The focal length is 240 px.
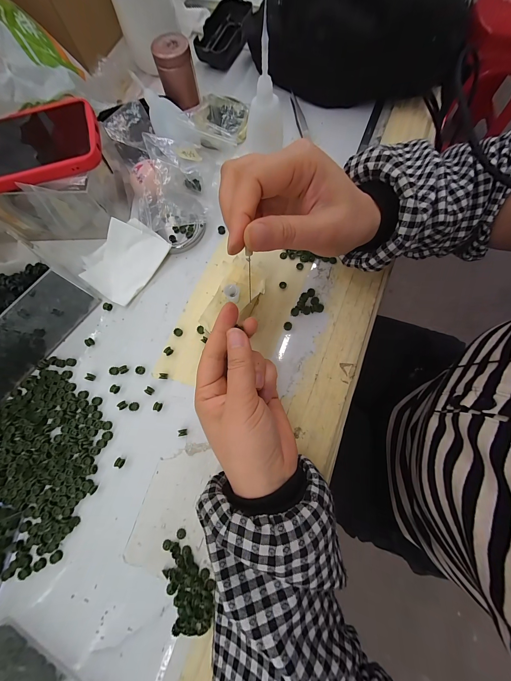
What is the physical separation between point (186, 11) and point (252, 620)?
720 mm

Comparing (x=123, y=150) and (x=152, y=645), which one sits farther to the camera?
(x=123, y=150)

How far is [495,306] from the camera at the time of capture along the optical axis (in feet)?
3.177

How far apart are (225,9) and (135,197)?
339 millimetres

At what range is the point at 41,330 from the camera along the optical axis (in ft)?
0.896

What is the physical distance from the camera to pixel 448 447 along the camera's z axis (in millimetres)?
212

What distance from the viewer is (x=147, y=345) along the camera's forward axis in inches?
10.46

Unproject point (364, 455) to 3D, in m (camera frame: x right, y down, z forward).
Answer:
(0.182, 0.191, 0.407)

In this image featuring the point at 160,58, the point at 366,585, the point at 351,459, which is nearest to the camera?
the point at 160,58

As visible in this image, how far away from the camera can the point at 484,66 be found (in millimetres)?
848

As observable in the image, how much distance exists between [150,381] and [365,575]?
932 millimetres

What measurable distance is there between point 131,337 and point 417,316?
1.178m

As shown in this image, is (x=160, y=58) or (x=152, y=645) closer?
(x=152, y=645)

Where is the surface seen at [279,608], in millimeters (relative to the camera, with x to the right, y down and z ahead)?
(14, 160, 146)

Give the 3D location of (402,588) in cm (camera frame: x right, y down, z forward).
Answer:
(42.9, 72.6, 71.6)

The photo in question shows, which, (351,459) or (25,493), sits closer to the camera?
(25,493)

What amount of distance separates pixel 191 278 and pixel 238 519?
23.4cm

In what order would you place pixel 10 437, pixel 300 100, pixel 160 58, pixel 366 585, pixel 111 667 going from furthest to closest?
pixel 366 585
pixel 300 100
pixel 160 58
pixel 10 437
pixel 111 667

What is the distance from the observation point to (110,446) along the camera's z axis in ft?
0.799

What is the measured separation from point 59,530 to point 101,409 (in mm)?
107

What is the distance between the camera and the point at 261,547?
13.9 centimetres

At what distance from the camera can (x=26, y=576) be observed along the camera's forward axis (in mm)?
216

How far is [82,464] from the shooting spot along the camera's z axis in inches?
9.27
